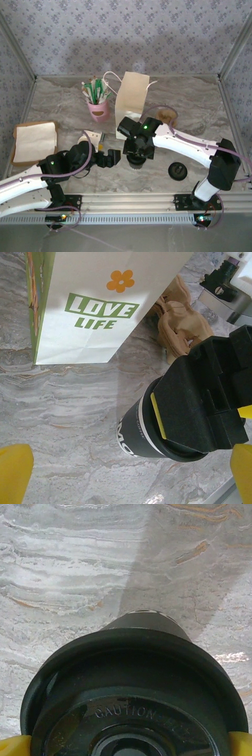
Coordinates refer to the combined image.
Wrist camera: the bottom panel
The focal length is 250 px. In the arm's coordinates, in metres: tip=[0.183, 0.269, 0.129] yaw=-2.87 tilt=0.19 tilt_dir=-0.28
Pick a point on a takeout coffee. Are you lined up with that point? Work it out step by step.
Takeout coffee: at (132, 690)
Where the gripper would land: (130, 746)
Gap right in the image ≈ 0.003 m
Gap up in the image ≈ 0.028 m
Image right, in the arm's axes = (cos(yaw), sin(yaw)) = (cos(-2.87), sin(-2.87)) = (-0.963, -0.268)
Image up, in the arm's axes = (-sin(yaw), cos(yaw)) = (0.268, -0.963)
Move = gap right × image right + gap up × image up = 0.003 × (-0.963, -0.268) + 0.028 × (0.268, -0.963) = (0.005, -0.028) m
New position = tip + move = (0.183, 0.269) + (0.005, -0.028) = (0.188, 0.241) m
Length of the move = √(0.005² + (-0.028)²) = 0.028 m
Lined up (within 0.02 m)? 0.028 ≥ 0.02, so no
